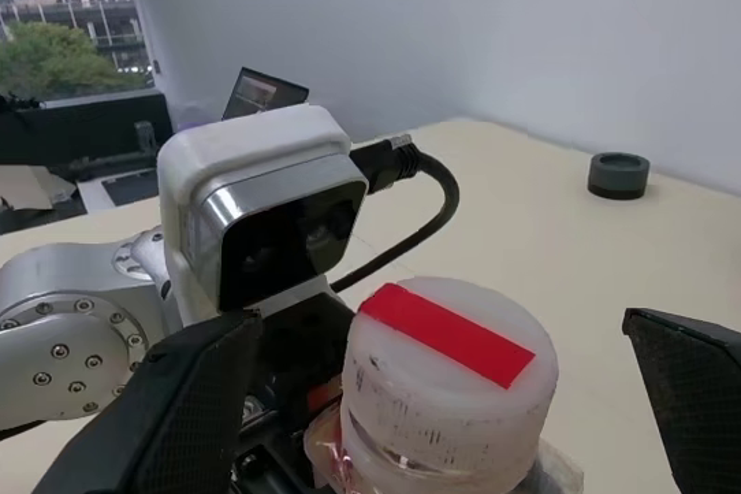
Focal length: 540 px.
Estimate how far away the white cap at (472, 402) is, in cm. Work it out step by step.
Physical size: about 3.7 cm
Opposite edges: (345, 367), (543, 422)
Apparent size = sqrt((543 - 345)^2 + (422 - 367)^2) = 205 px
Distance from the camera = focal length * physical size / apparent size = 540 * 3.7 / 205 = 9.7 cm
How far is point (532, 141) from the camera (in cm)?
77.6
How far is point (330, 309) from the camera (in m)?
0.17
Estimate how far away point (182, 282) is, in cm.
15.1
